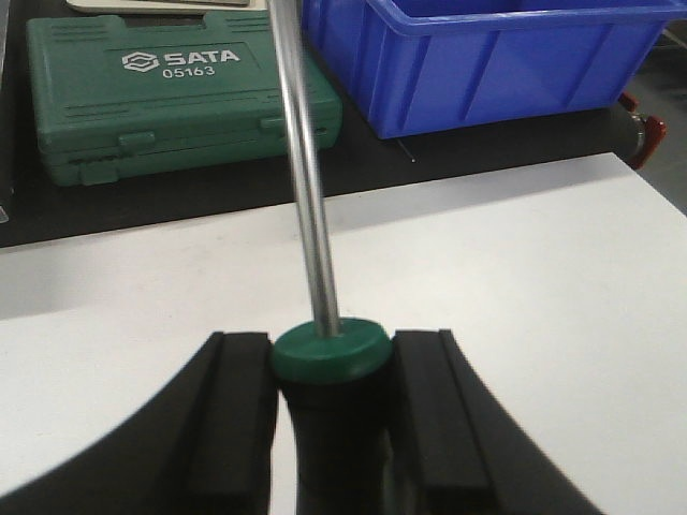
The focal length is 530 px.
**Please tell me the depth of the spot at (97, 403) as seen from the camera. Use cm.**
Roughly 46.5 cm.

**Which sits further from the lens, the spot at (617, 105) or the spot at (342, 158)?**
The spot at (617, 105).

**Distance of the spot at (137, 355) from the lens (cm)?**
Roughly 50.2 cm.

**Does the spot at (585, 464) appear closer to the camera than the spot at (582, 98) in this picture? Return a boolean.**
True

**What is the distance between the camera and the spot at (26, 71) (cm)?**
Roughly 65.2 cm.

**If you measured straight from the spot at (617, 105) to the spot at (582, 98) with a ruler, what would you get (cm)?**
Roughly 10.8 cm.

